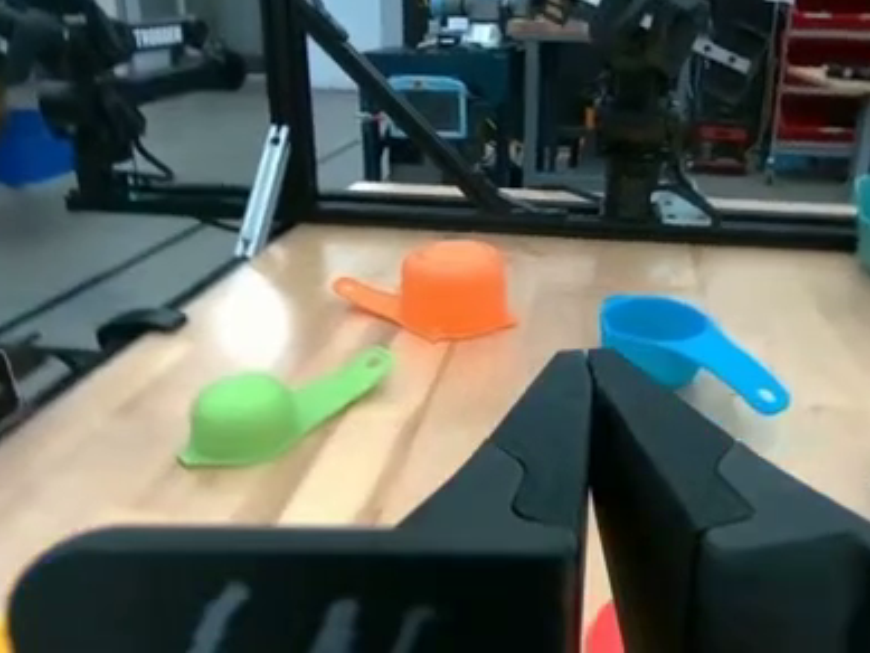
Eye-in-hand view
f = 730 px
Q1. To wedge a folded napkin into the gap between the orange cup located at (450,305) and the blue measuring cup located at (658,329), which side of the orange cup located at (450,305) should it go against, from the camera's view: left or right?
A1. right

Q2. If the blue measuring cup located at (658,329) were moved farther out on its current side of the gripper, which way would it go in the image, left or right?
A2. right

